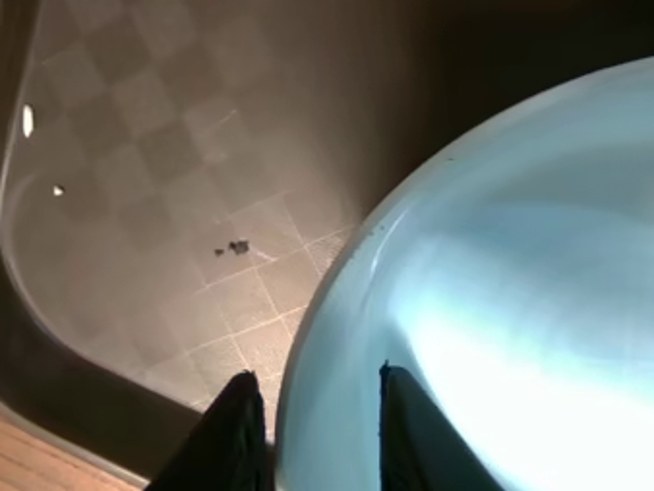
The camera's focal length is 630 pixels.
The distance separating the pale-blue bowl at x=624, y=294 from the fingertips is 62 mm.
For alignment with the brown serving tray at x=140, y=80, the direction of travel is left.
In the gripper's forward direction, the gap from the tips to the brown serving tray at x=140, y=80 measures 62 mm.
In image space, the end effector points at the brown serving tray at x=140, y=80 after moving up.
